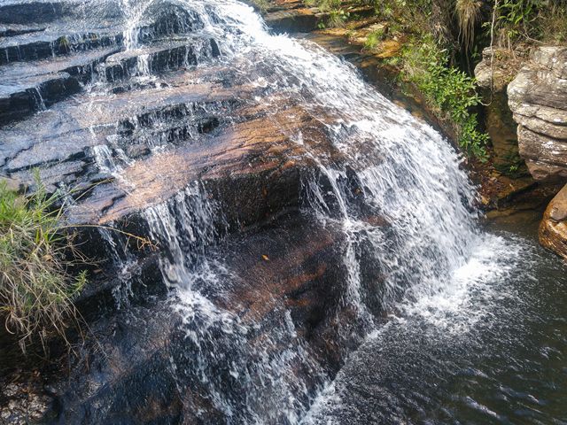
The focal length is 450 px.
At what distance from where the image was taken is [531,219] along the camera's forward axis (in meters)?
6.01

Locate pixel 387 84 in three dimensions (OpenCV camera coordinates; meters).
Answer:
(1.62, -2.00, 7.03)

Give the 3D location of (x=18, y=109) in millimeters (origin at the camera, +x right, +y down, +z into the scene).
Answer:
(-3295, -1282, 5602)

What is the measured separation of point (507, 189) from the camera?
20.7ft

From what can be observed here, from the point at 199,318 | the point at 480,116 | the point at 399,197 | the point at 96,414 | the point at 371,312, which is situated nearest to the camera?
the point at 96,414

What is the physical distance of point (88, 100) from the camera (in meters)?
5.92

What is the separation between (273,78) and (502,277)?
4030 mm

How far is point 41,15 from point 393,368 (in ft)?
25.3

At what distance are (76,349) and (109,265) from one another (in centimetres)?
76

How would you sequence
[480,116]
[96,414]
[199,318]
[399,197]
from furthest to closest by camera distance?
[480,116], [399,197], [199,318], [96,414]

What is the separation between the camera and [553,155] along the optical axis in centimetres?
549

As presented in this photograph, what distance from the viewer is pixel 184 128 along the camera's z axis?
207 inches

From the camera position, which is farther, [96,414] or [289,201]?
[289,201]

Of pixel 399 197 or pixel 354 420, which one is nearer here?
pixel 354 420

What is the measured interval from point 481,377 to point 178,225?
10.0 ft

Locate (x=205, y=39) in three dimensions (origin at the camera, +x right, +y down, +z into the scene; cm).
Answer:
(-123, -272, 709)

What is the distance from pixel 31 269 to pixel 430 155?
15.9 ft

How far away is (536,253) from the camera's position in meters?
5.40

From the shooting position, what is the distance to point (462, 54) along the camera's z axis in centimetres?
686

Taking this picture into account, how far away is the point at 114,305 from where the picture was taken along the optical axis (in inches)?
148

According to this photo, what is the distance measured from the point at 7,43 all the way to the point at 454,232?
6887 millimetres

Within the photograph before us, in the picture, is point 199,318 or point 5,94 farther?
point 5,94

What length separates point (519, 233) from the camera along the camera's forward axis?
5.80 meters
